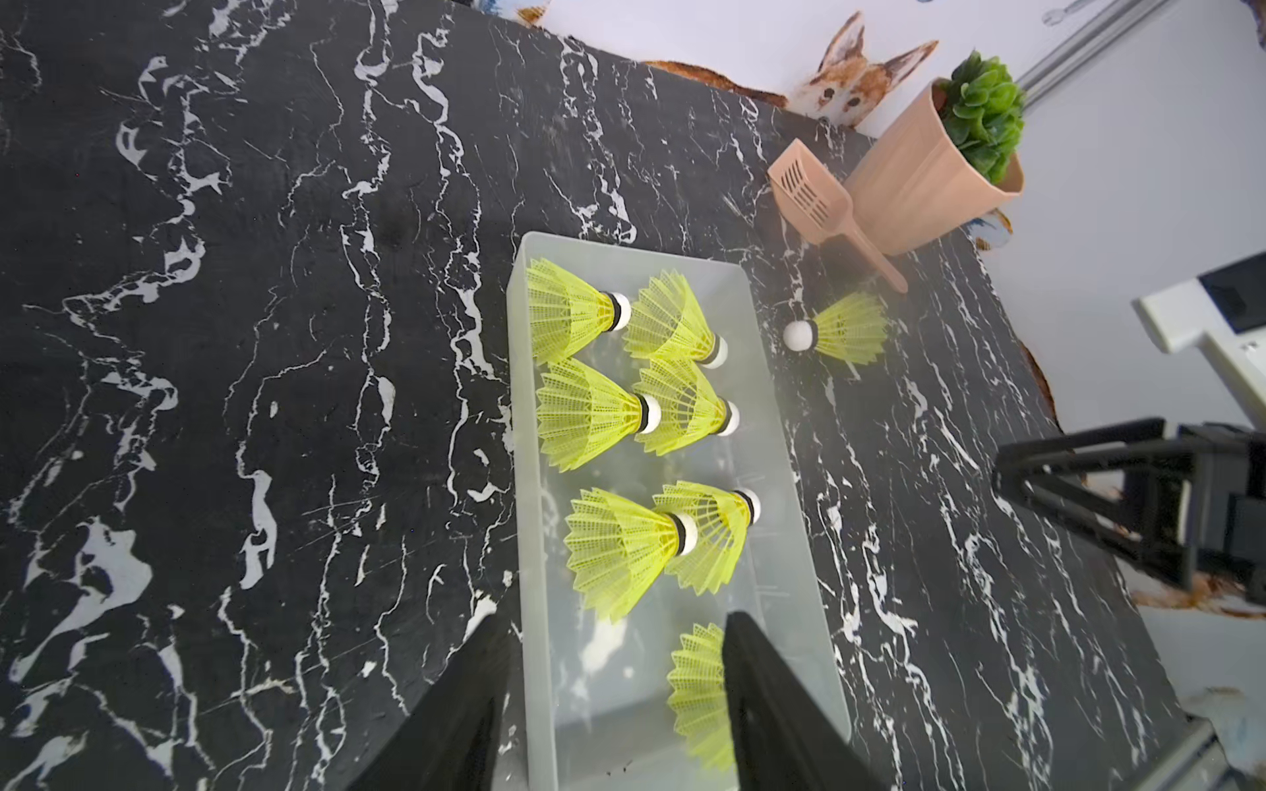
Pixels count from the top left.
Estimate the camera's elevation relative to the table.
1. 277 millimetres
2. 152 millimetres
1.
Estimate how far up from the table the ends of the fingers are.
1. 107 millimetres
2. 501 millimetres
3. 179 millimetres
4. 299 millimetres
3.
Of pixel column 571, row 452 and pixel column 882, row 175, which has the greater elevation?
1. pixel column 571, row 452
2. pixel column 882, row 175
2.
